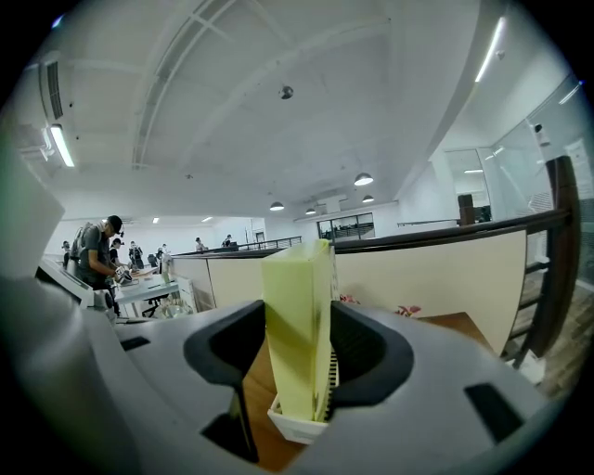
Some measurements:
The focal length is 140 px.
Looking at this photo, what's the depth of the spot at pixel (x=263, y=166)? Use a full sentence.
The camera sees the spot at pixel (x=263, y=166) at a depth of 4.14 meters.
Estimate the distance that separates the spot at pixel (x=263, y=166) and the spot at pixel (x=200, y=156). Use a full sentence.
The real-world distance between the spot at pixel (x=263, y=166) and the spot at pixel (x=200, y=156) is approximately 1.89 meters.
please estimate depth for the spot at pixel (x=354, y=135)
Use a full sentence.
The spot at pixel (x=354, y=135) has a depth from the camera of 3.00 meters.
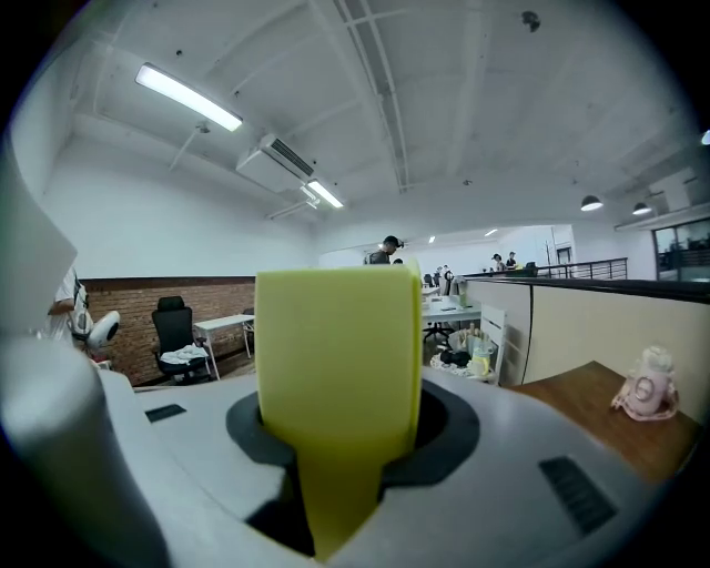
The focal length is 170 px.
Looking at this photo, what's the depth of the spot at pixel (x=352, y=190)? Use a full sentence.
The camera sees the spot at pixel (x=352, y=190) at a depth of 3.80 meters.
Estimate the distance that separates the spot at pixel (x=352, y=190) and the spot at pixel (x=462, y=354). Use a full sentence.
The real-world distance between the spot at pixel (x=352, y=190) and the spot at pixel (x=462, y=354) is approximately 4.00 meters.
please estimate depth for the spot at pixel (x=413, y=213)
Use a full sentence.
The spot at pixel (x=413, y=213) has a depth from the camera of 3.97 meters.
